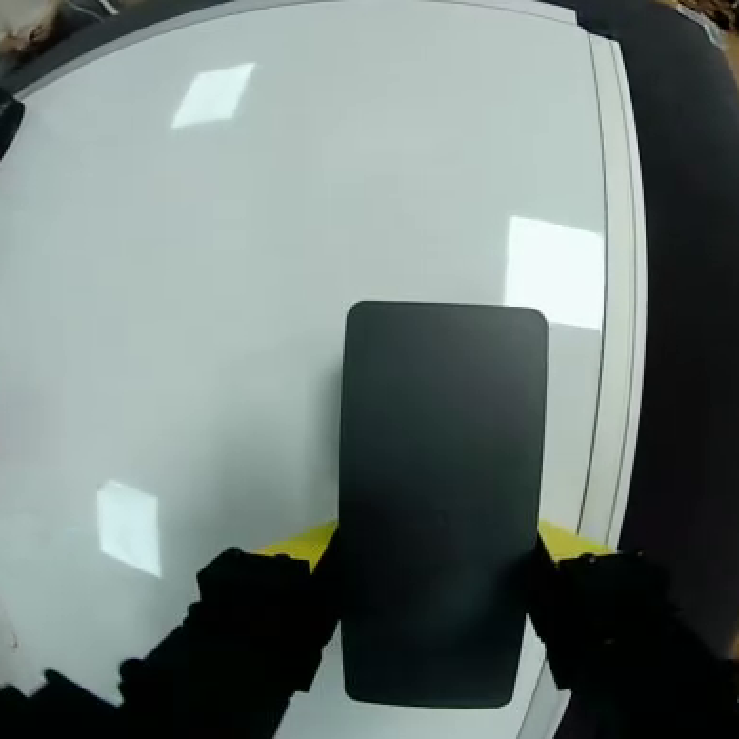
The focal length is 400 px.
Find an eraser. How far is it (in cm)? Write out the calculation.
Pixel: (440, 454)
Opposite edges: (339, 496), (537, 514)
Span in pixels = sqrt((537 - 339)^2 + (514 - 496)^2) = 199 px
Actual span: about 4.6 cm
Depth = focal length * actual span / span in pixels = 400 * 4.6 / 199 = 9.2 cm
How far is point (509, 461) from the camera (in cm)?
8.8
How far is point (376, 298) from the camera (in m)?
0.131
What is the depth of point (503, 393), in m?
0.088
